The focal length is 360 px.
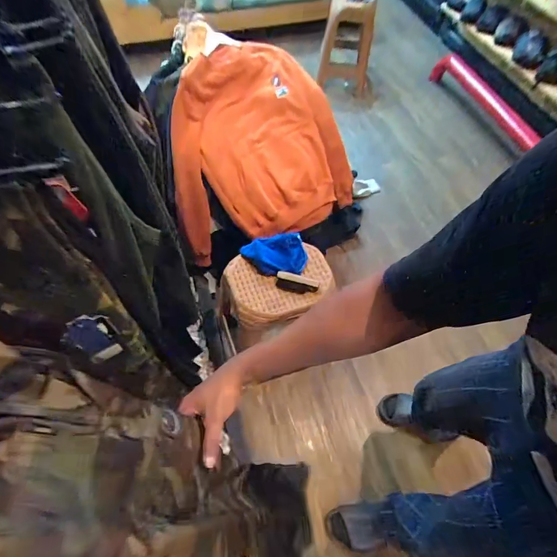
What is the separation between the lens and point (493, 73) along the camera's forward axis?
6.797ft

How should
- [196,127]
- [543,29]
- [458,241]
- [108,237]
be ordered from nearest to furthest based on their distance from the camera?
[458,241]
[108,237]
[196,127]
[543,29]

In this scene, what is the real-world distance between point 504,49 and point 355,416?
6.943 feet

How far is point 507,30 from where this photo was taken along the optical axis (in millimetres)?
2068

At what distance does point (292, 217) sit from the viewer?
1.292 meters

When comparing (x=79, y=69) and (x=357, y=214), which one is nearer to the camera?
(x=79, y=69)

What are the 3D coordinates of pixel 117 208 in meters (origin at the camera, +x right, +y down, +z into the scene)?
(-0.246, -0.107, 0.539)

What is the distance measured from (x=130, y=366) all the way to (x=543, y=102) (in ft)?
8.372

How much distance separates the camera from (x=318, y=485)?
116.8cm

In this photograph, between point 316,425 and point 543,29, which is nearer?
point 316,425

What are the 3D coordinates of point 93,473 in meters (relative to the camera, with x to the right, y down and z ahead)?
(-0.154, 0.162, 0.288)

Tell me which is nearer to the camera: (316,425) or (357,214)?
(316,425)

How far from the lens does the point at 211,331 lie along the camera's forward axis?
4.606 ft

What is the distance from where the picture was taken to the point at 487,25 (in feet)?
6.967

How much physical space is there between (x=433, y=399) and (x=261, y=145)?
3.030ft

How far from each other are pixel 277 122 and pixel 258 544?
3.732ft

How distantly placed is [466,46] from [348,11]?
0.694 meters

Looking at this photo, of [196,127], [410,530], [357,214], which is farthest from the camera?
[357,214]

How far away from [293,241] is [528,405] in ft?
2.531

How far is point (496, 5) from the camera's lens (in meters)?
2.077

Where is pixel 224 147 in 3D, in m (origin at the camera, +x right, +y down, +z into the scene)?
(-0.195, -0.464, 1.280)

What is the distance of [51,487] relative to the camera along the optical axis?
0.252m

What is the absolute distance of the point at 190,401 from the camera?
516 mm
